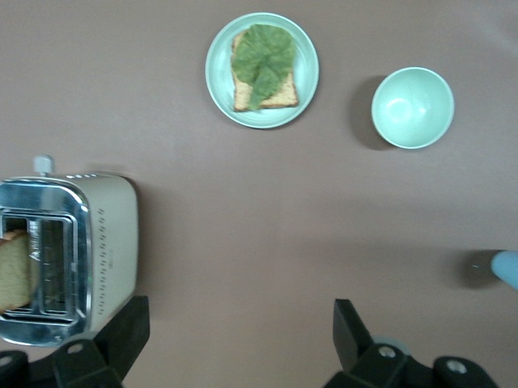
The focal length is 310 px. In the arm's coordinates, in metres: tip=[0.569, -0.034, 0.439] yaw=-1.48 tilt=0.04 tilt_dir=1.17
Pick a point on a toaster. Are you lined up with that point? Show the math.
Toaster: pixel (78, 217)
Spot straight below the gripper: (264, 213)
Gap right in the image ≈ -0.256 m
Gap up in the image ≈ 0.020 m
Image right, in the arm's axes = (cos(yaw), sin(yaw)) = (cos(-1.48), sin(-1.48)) = (0.091, -0.996)
Image up, in the arm's axes = (-sin(yaw), cos(yaw)) = (0.996, 0.091)
Move = gap right * image right + gap up * image up = -0.256 * (0.091, -0.996) + 0.020 * (0.996, 0.091) = (-0.003, 0.257) m
Goal = tip + move = (0.569, -0.034) + (-0.003, 0.257) = (0.566, 0.223) m
Length of the move = sqrt((-0.003)^2 + 0.257^2) = 0.257 m
Lined up (within 0.02 m)? 0.257 >= 0.02, so no
